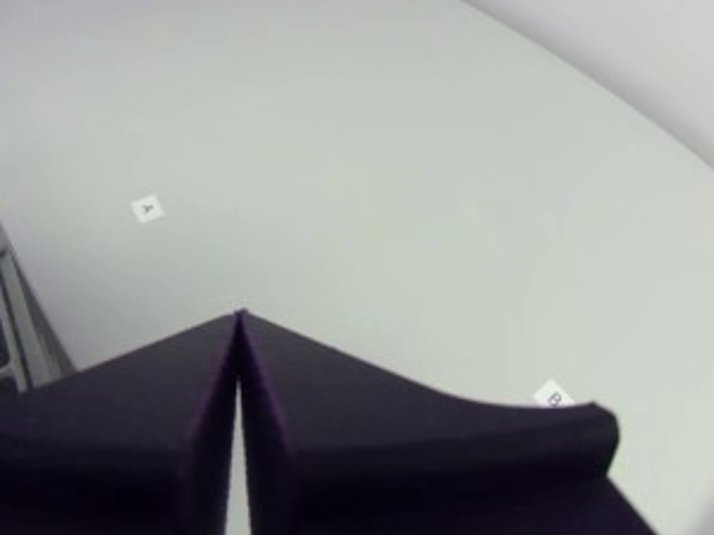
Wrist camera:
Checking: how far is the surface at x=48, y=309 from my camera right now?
0.24 m from the camera.

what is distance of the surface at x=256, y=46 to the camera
0.41 m.

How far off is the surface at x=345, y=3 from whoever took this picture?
I'd estimate 0.47 m.

